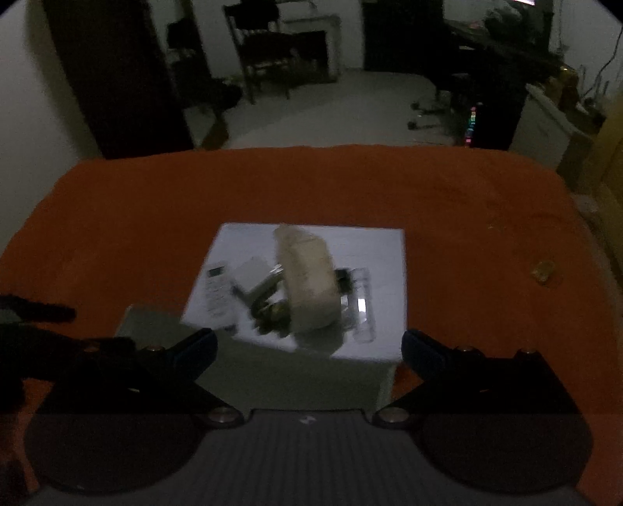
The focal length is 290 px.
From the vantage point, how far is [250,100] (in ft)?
6.900

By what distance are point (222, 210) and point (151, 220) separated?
0.633ft

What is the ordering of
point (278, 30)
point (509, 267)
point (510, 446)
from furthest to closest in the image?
point (278, 30), point (509, 267), point (510, 446)

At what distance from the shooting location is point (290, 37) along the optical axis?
1.891m

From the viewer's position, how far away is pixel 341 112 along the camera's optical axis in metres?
1.791

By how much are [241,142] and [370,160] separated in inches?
52.07

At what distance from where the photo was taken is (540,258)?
0.458 m

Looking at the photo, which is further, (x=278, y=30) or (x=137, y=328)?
(x=278, y=30)

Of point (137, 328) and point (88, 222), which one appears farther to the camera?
point (88, 222)

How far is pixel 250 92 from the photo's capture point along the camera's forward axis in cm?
220.3

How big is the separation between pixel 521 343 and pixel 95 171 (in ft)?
4.422

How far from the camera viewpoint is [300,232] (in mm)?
451

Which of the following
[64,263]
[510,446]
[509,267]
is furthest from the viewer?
[64,263]

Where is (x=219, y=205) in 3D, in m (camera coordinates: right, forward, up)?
(-0.213, 0.621, 0.138)

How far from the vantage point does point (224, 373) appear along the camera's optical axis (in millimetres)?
408

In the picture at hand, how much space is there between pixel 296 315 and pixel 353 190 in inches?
13.48

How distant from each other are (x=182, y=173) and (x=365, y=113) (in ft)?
4.824

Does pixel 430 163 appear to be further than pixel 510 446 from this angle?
Yes

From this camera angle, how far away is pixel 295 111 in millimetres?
1871

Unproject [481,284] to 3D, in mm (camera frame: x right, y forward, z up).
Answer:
(287, 446, -29)

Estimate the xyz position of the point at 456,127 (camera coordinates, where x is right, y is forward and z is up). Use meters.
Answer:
(0.878, 1.508, 0.869)

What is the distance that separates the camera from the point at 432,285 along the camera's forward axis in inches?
17.97

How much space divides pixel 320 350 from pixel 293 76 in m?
2.627
